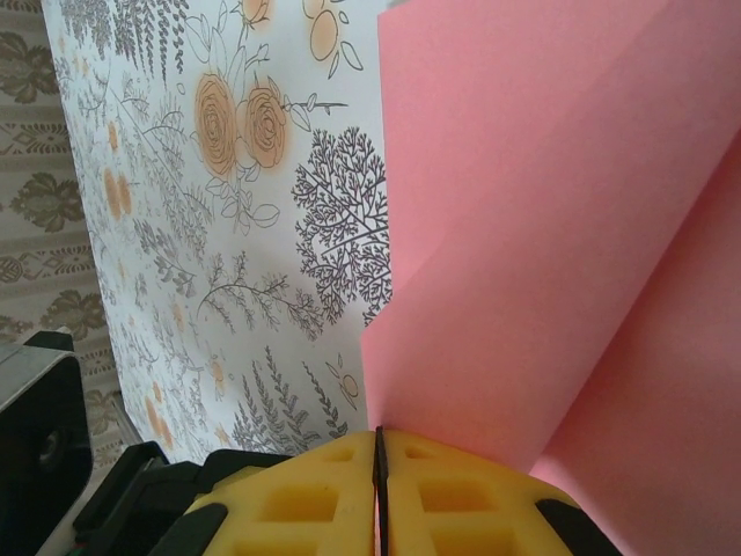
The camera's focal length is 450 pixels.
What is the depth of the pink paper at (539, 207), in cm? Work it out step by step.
True span ≈ 4.7 cm
Opposite edges: (440, 147), (650, 274)
Apparent span = √((650 − 440)² + (274 − 147)²) = 245 px
Distance from the camera = focal length × true span ÷ apparent span = 450 × 4.7 ÷ 245 = 8.6 cm
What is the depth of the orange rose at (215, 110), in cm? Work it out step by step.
True span ≈ 3.9 cm
Opposite edges: (215, 75), (215, 175)
Apparent span = 175 − 75 = 100 px
Distance from the camera = focal length × true span ÷ apparent span = 450 × 3.9 ÷ 100 = 17.6 cm
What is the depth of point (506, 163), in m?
0.083
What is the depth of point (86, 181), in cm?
41.7
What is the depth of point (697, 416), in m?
0.071
